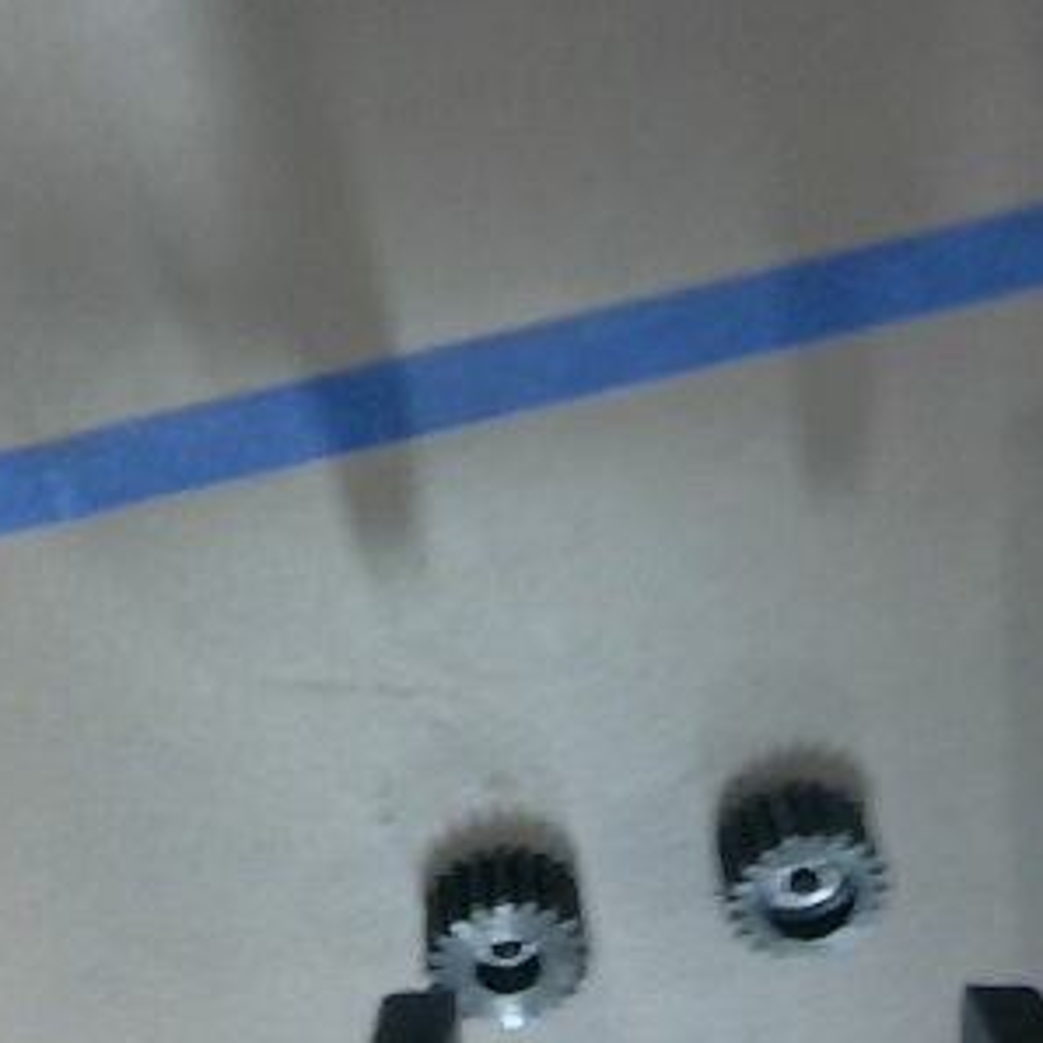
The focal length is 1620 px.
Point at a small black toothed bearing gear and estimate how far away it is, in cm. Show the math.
Position in the image: (803, 873)
Edges: (784, 784), (817, 949)
Size in pixels = sqrt((817 - 784)^2 + (949 - 784)^2) = 168 px
Real size: about 2.2 cm
Depth = focal length * real size / size in pixels = 1620 * 2.2 / 168 = 21.2 cm
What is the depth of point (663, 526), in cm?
19.5
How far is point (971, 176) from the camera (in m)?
0.179
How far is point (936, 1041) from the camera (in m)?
0.239
